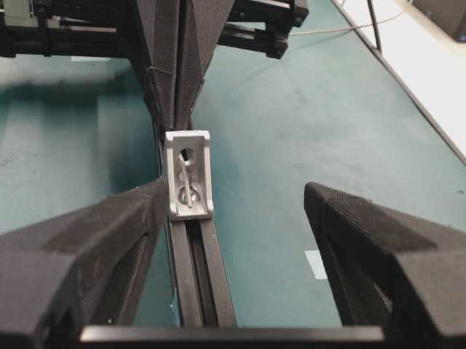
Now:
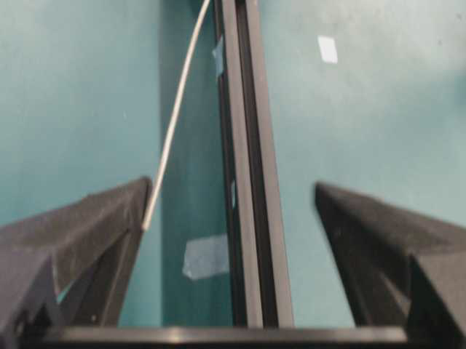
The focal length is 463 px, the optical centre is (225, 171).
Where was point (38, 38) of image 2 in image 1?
out of view
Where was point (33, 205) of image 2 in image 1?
out of view
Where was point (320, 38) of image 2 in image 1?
[307, 251]
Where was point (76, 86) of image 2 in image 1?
out of view
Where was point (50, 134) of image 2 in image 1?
out of view
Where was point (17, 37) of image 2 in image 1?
out of view
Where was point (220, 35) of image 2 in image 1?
[175, 286]
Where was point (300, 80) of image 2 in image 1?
[293, 313]
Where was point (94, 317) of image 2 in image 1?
on the gripper
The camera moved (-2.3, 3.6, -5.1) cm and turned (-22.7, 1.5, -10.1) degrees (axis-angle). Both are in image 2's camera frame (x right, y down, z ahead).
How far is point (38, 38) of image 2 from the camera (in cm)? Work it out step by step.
Same point in image 1: out of view, so can't triangulate
Depth by eye ≈ 23.7 cm
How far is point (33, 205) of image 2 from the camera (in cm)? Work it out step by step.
Same point in image 1: out of view, so can't triangulate
Depth by eye ≈ 20.5 cm
